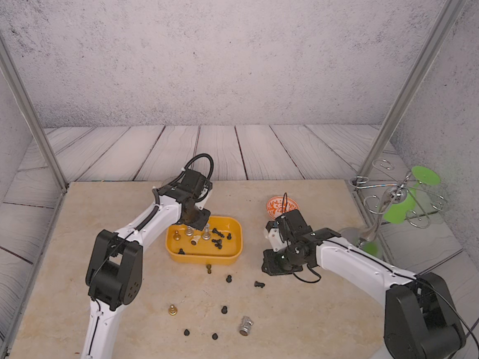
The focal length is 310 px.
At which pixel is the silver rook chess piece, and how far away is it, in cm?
(246, 323), 86.9 cm
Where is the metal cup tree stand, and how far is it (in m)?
(404, 199), 0.821 m
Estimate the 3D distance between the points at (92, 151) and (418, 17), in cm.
106.5
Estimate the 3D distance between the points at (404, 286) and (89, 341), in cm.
56.9
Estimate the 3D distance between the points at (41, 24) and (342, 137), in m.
1.01
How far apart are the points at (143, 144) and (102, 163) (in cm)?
19.7
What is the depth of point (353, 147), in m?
1.16
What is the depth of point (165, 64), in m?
0.92
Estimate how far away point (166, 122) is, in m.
1.07
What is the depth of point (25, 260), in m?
1.01
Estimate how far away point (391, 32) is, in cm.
85.3
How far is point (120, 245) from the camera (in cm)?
56.7
